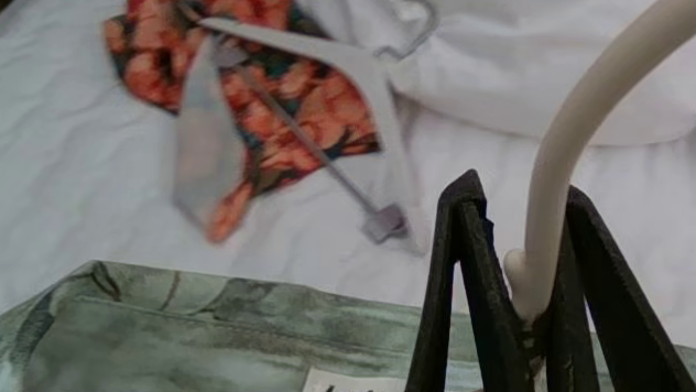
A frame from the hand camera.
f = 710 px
Prompt: Compute the norm of the vector from the surface at (306, 11) to the orange-red garment seen at (319, 97). Reply in plain English.
Response: I get 131 millimeters.

Prompt: So how far away from us is the orange-red garment seen at (319, 97) in this picture? Reply in plain English.
Response: Depth: 940 millimeters.

Prompt: From the viewpoint of this shot, is the surface at (452, 111) under 2000 millimeters away? Answer yes or no.
Response: Yes

Prompt: the surface at (86, 61) or the surface at (256, 230) nearer to camera
Reply in plain English.
Response: The surface at (256, 230) is closest.

Prompt: How far does the surface at (145, 186) sit from the surface at (452, 111)? Reply in plain English.
Response: About 386 millimeters apart.

Prompt: does the surface at (306, 11) exceed 400 millimeters in distance from the camera
Answer yes or no.
Response: Yes

Prompt: If I'm looking through this camera, how far away is the surface at (145, 186)? Reply in plain English.
Response: It's 907 millimeters away.

Prompt: From this vantage point, how far off is the surface at (672, 172)? Reply in plain English.
Response: I'd estimate 890 millimeters.

